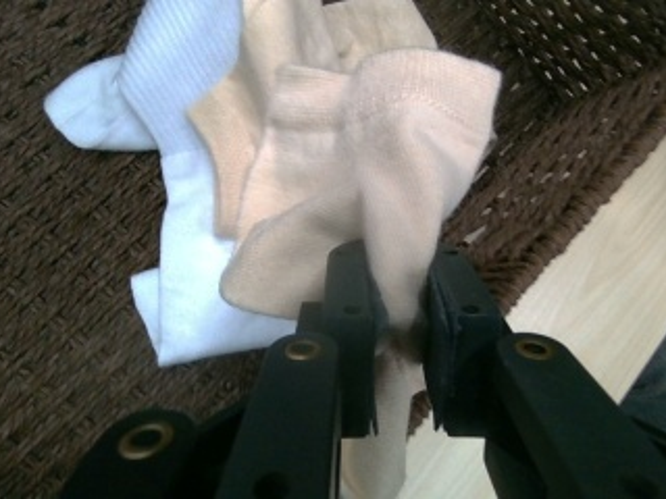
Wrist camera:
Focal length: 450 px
Quick one: depth of the peach sock @ x=398, y=134?
A) 9.6 centimetres
B) 2.0 centimetres
C) 3.3 centimetres
D) 5.6 centimetres
Answer: A)
Given the point at x=392, y=250 and the point at x=267, y=186, return the one closer to the camera.
A) the point at x=392, y=250
B) the point at x=267, y=186
Answer: A)
How far is the point at x=392, y=250 from the peach sock @ x=398, y=134?
A) 2.5 centimetres
B) 4.8 centimetres
Answer: A)
Could you tell me how far apart the point at x=242, y=327 and the point at x=492, y=408 really are?
A) 5.6 centimetres
B) 9.2 centimetres
C) 15.1 centimetres
D) 24.7 centimetres
Answer: C)
